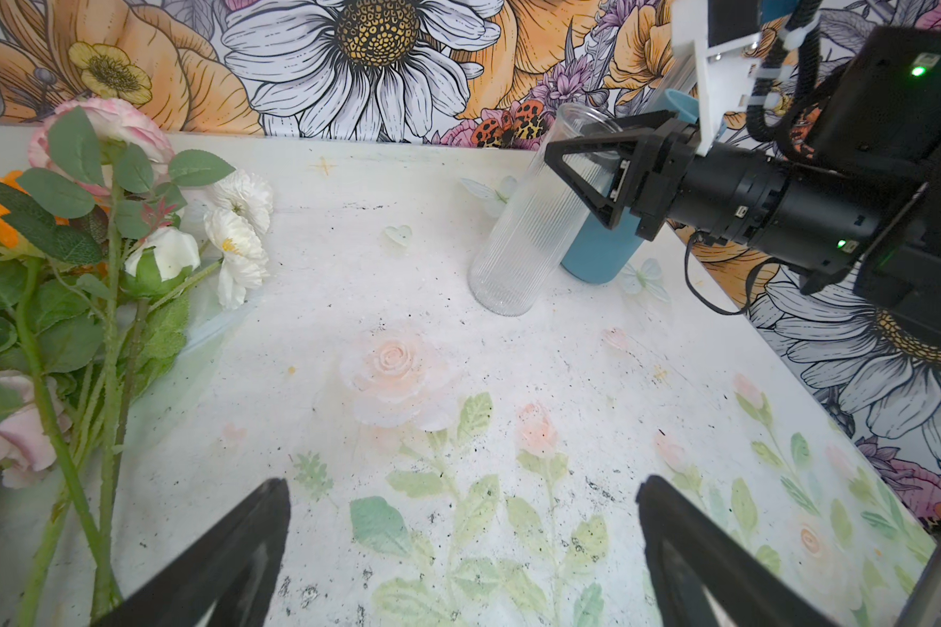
In the camera's view, which direction should the gripper travel to get farther from the pink bloom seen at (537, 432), right or left?
left
If grasping right here misses the pink bloom, was the gripper too far to the left or right in the camera view?
left
